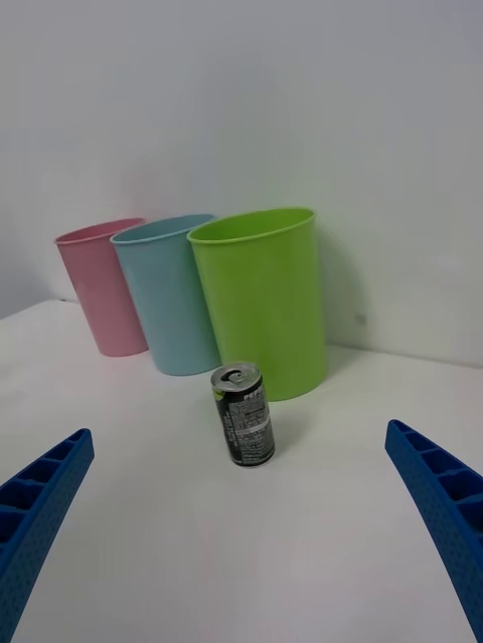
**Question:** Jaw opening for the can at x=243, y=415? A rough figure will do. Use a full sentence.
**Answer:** The can at x=243, y=415 measures 5 centimetres across.

